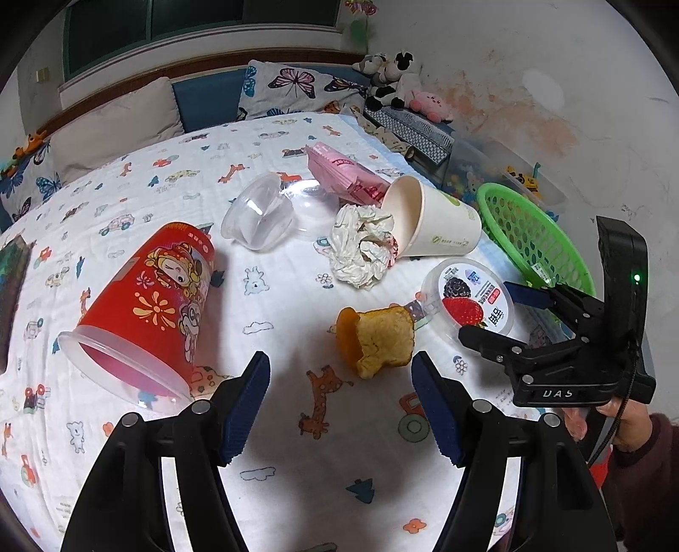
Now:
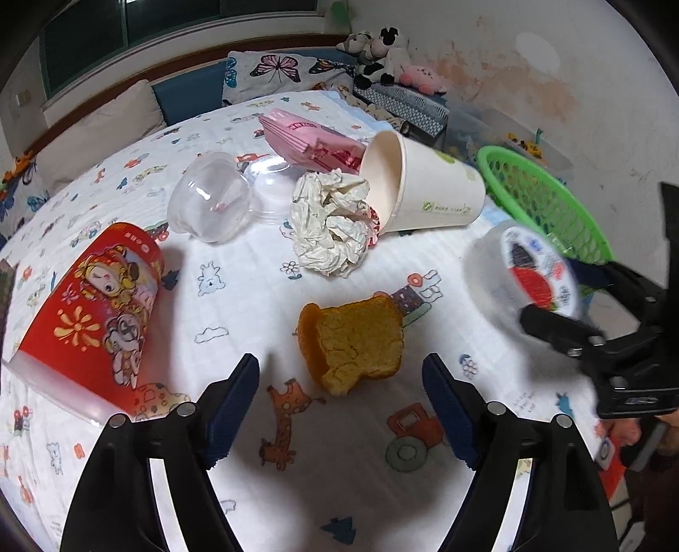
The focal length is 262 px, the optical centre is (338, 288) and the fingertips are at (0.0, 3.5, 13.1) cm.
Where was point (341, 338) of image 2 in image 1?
[366, 336]
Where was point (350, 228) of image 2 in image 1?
[378, 252]
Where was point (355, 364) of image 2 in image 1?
[376, 356]
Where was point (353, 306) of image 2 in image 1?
[377, 312]
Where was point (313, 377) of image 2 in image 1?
[347, 364]
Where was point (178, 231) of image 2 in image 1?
[226, 237]
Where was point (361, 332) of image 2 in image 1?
[381, 333]
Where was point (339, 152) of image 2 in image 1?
[370, 187]
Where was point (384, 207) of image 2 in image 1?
[400, 235]
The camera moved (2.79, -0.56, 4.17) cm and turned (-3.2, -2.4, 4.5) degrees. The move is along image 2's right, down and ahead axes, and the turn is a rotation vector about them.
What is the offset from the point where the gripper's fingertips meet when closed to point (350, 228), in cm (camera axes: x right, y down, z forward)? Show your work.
Match in image 1: (378, 252)
Lens distortion: small
Without the rotation = (378, 252) rotated by (3.2, 2.4, -4.5) degrees = (386, 233)
Disparity in x = 386 - 350 = 36 px
Pixels from centre = 386 - 338 = 48 px
Depth = (focal length · move right - pixels from centre · move ahead) / disparity = (262 · 2.79 - 48 · 4.17) / 36 = (730.98 - 200.16) / 36 = 530.82 / 36 = 14.7 cm
Right of the camera = (x - centre x) · depth / focal length = (350 - 338) · 14.7 / 262 = 0.7 cm
Down from the camera = (y - centre y) · depth / focal length = (228 - 288) · 14.7 / 262 = -3.4 cm
Offset = (right, down, depth) - fingertips = (0.7, -3.4, 14.7) - (0.0, 3.5, 13.1) = (0.7, -6.9, 1.6) cm
Between the fingers? no
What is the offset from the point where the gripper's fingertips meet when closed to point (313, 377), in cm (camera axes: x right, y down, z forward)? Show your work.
Match in image 1: (347, 364)
Lens distortion: small
Without the rotation = (347, 364) rotated by (3.2, 2.4, -4.5) degrees = (363, 347)
Disparity in x = 363 - 313 = 50 px
Pixels from centre = 363 - 338 = 25 px
Depth = (focal length · move right - pixels from centre · move ahead) / disparity = (262 · 2.79 - 25 · 4.17) / 50 = (730.98 - 104.25) / 50 = 626.73 / 50 = 12.5 cm
Right of the camera ≈ -1.3 cm
Down from the camera ≈ 4.4 cm
Offset = (right, down, depth) - fingertips = (-1.3, 4.4, 12.5) - (0.0, 3.5, 13.1) = (-1.3, 0.9, -0.6) cm
Between the fingers? yes
